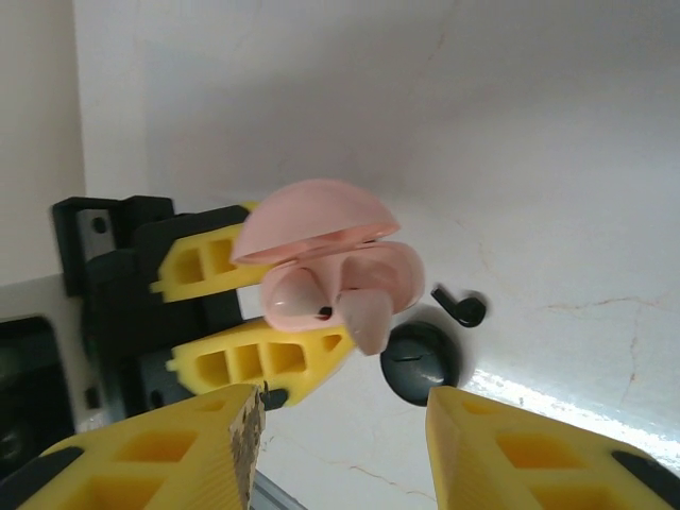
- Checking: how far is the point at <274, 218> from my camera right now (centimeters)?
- The camera is 10.5 cm from the point at <274, 218>.
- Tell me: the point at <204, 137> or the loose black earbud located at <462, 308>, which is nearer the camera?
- Going with the loose black earbud located at <462, 308>.
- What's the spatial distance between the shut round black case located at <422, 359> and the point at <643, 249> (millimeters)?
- Roughly 117 mm in a straight line.
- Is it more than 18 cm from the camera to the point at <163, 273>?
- no
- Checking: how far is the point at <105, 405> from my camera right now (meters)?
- 0.139 m from the camera.
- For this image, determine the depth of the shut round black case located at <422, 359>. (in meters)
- It's 0.232 m away.
